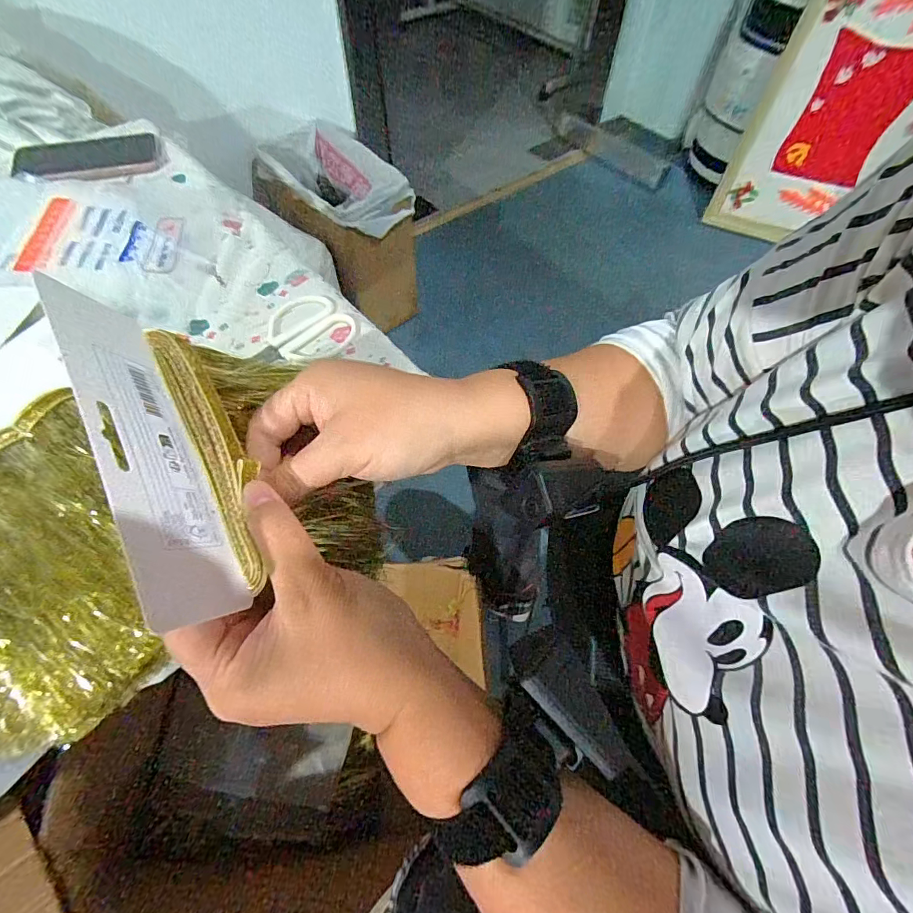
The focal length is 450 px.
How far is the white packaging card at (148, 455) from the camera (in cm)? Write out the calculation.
Endpoints: (46, 275), (162, 637)
Actual size ~ 16.6 cm
Apparent size = sqrt((162 - 46)**2 + (637 - 275)**2) = 380 px
Distance = focal length * actual size / apparent size = 450 * 16.6 / 380 = 19.7 cm
